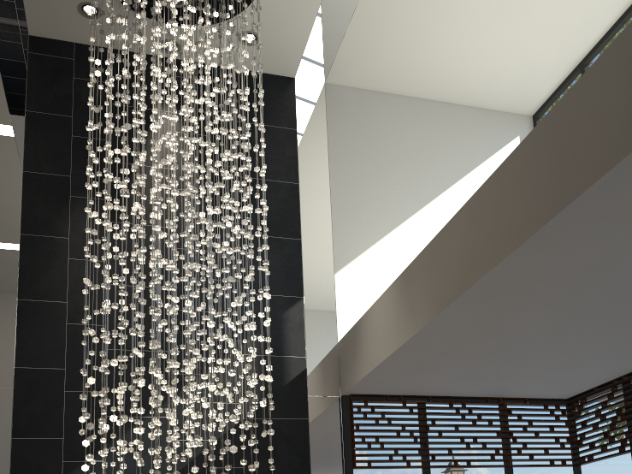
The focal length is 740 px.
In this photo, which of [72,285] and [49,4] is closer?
[72,285]

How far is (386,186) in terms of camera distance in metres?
7.43

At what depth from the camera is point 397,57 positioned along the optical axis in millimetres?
7435

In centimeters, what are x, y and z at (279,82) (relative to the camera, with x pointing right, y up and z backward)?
(-33, 141, -759)

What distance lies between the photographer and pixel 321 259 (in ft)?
22.6

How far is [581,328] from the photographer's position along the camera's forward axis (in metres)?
4.88

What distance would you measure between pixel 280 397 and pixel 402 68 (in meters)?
3.40

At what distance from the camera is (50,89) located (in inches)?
273

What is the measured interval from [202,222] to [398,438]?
8.24ft

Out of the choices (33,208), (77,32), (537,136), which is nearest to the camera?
(537,136)

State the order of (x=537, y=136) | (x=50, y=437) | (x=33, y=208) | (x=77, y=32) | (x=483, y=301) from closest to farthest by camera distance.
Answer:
(x=537, y=136), (x=483, y=301), (x=50, y=437), (x=33, y=208), (x=77, y=32)

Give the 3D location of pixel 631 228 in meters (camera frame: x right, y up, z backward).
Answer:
(1.50, 0.05, -3.52)

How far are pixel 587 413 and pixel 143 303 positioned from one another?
418cm

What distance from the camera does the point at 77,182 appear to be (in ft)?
21.7

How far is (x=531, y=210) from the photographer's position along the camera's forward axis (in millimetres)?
3603

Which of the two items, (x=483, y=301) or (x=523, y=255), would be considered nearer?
(x=523, y=255)

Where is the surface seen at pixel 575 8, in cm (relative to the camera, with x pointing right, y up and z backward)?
(227, 193, -691)

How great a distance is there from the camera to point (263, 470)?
19.4ft

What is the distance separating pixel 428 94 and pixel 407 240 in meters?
1.61

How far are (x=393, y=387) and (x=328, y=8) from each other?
3239 millimetres

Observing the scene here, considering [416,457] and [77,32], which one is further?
[77,32]

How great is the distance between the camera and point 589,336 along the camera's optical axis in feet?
16.6

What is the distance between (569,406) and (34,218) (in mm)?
5066
